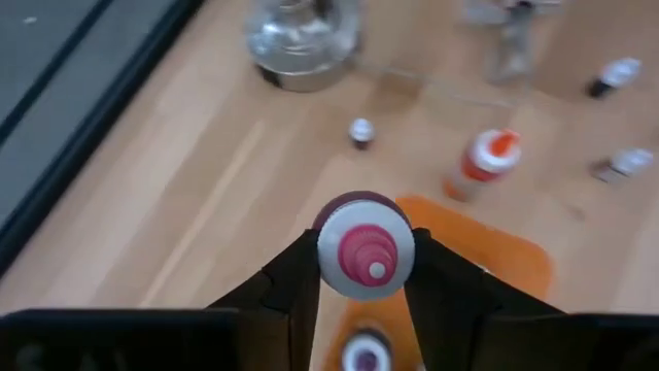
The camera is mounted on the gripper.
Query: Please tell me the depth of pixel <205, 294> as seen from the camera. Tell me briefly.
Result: 12.9 in or so.
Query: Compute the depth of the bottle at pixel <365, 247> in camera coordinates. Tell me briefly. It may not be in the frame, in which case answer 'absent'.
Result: Somewhere near 3.4 in.
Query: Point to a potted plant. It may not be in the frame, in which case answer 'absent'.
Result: absent
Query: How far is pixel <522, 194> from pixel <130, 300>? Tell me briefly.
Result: About 15.8 in, straight-line.
